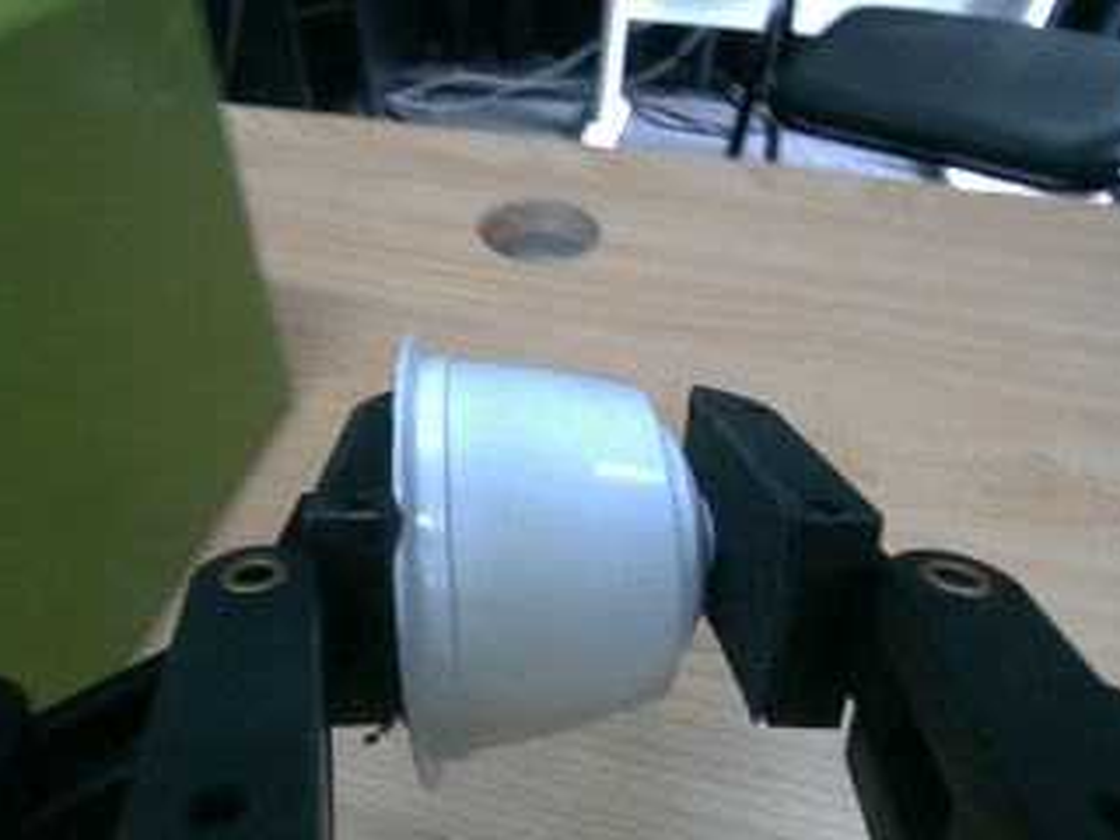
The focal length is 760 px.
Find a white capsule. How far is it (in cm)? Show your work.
Position in the image: (537, 540)
Edge pixels: (397, 565), (705, 565)
Size in pixels = 705 - 397 = 308 px
True size ≈ 3.3 cm
Depth = focal length * true size / size in pixels = 760 * 3.3 / 308 = 8.1 cm
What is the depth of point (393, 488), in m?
0.08
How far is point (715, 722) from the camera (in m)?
0.17
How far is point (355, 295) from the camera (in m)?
0.29
